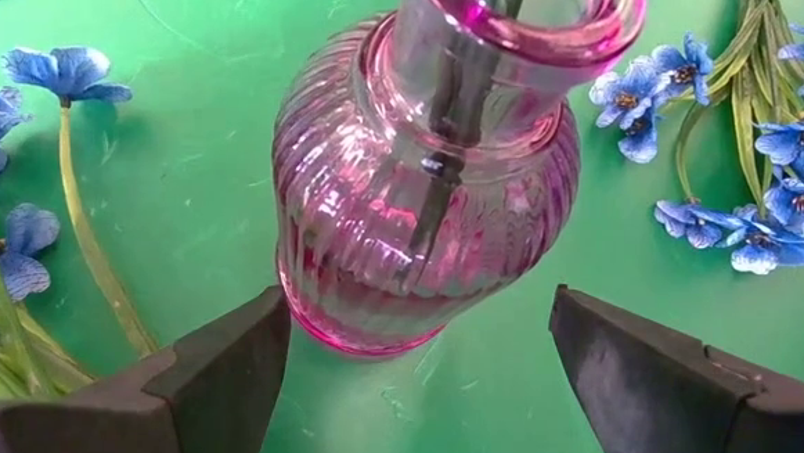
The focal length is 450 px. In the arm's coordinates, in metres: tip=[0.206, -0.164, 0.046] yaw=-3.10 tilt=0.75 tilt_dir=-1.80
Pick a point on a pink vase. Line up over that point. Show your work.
Pink vase: pixel (425, 196)
Spot straight below the gripper: (425, 307)
Error right in the image ≈ -0.013 m
Error up in the image ≈ 0.011 m
Image right, in the arm's axes = (cos(yaw), sin(yaw)) = (cos(-3.10), sin(-3.10)) = (-0.999, -0.042)
Image up, in the arm's axes = (-sin(yaw), cos(yaw)) = (0.042, -0.999)
Move = error right * image right + error up * image up = -0.013 * (-0.999, -0.042) + 0.011 * (0.042, -0.999) = (0.013, -0.010) m
Goal = tip + move = (0.206, -0.164) + (0.013, -0.010) = (0.219, -0.174) m
Distance to move = sqrt(0.013^2 + (-0.010)^2) = 0.016 m
Lined up before moving (within 0.02 m)? 0.016 < 0.02, so yes
